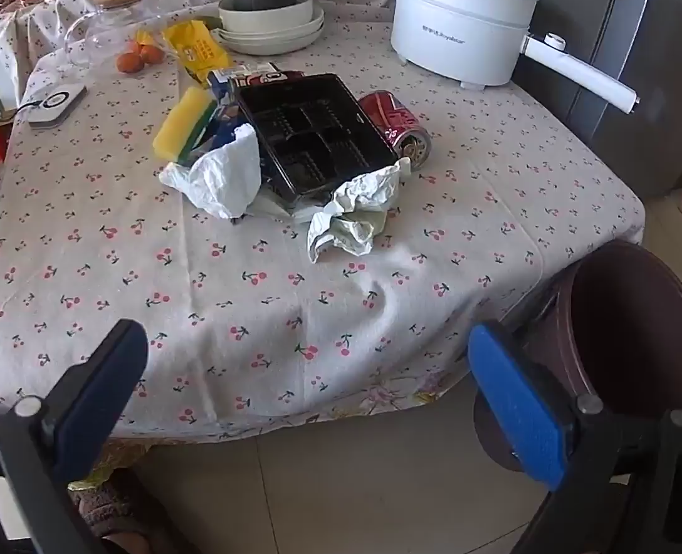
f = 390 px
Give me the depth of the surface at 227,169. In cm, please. 26.0 cm
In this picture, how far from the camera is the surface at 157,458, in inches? 18.4 in
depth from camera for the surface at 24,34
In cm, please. 41.9 cm
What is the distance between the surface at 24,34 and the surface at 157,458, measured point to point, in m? 0.774 m
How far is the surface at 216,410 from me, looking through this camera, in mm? 273 mm
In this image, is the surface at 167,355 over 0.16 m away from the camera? Yes
